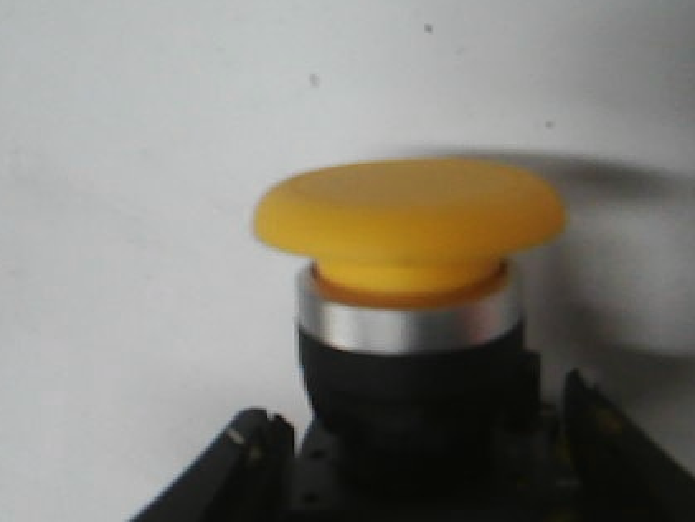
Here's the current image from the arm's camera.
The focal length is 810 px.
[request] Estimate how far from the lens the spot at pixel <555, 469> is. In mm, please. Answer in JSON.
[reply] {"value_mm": 100}
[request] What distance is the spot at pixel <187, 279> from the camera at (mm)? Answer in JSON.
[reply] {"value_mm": 157}
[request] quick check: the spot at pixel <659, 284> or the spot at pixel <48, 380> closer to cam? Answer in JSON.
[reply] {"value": "spot at pixel <659, 284>"}
